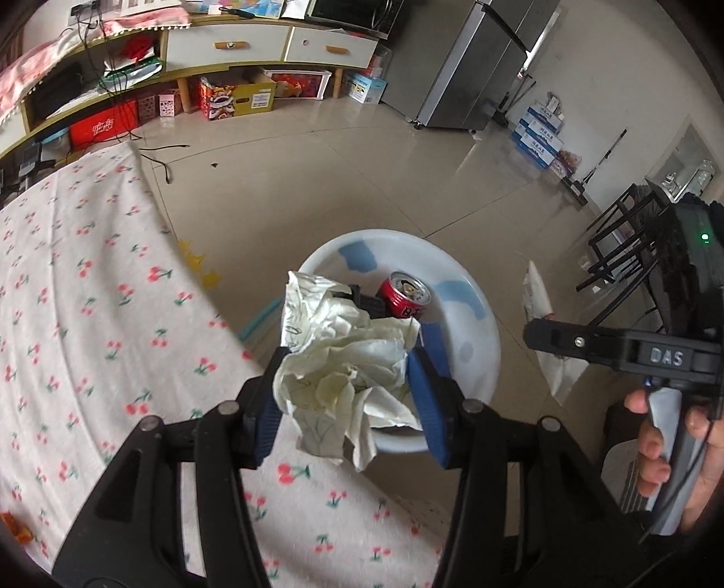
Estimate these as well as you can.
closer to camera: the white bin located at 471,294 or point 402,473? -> white bin located at 471,294
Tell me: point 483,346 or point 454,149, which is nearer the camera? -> point 483,346
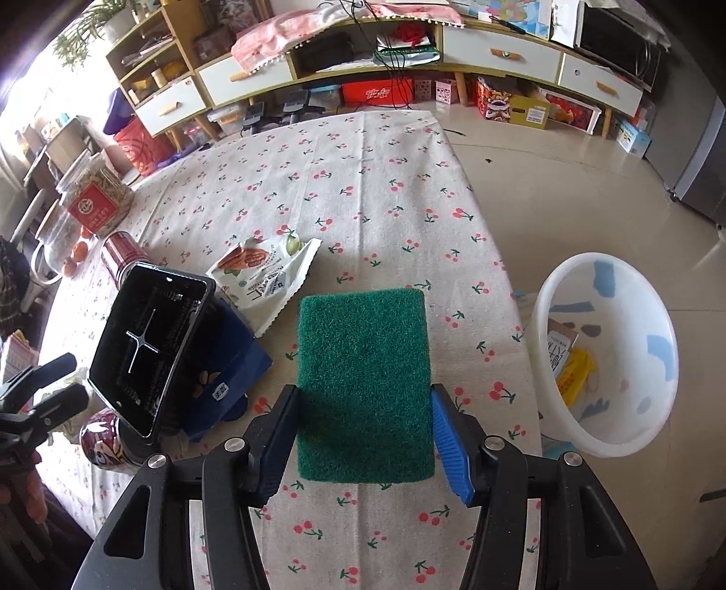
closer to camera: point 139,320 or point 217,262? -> point 139,320
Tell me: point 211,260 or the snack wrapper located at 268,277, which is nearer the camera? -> snack wrapper located at 268,277
